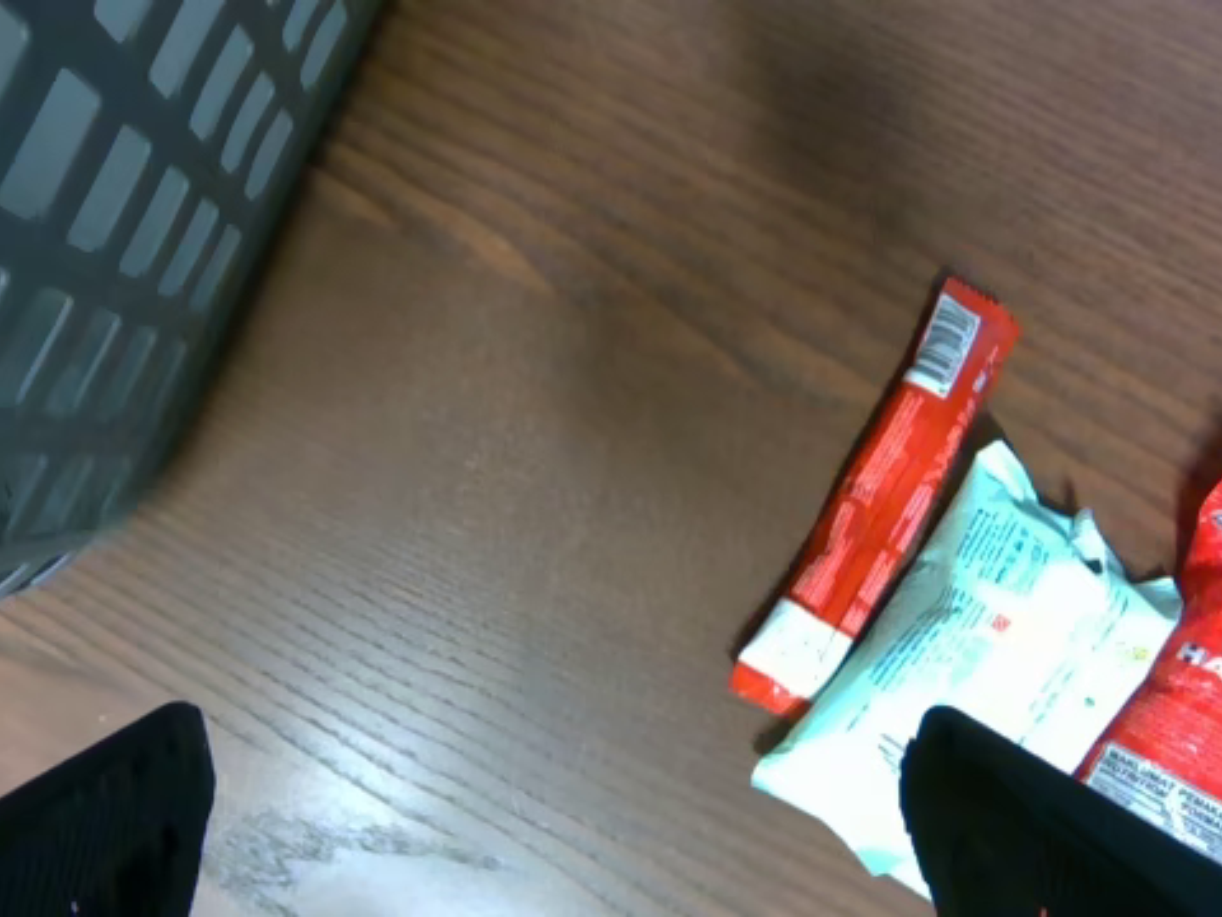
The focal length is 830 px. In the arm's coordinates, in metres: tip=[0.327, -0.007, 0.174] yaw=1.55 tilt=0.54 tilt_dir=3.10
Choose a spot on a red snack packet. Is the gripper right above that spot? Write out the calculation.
Red snack packet: at (869, 526)
Where the gripper would land: (540, 603)
Error right in the image: about 0.106 m
Error up in the image: about 0.026 m
Image right, in the arm's axes = (cos(yaw), sin(yaw)) = (cos(1.55), sin(1.55)) = (0.021, 1.000)
Image up, in the arm's axes = (-sin(yaw), cos(yaw)) = (-1.000, 0.021)
Move = error right * image right + error up * image up = 0.106 * (0.021, 1.000) + 0.026 * (-1.000, 0.021) = (-0.024, 0.107) m
Target = tip + move = (0.327, -0.007) + (-0.024, 0.107) = (0.303, 0.100) m
Length of the move = sqrt((-0.024)^2 + 0.107^2) = 0.110 m
Lined up (within 0.02 m)? 0.110 >= 0.02, so no
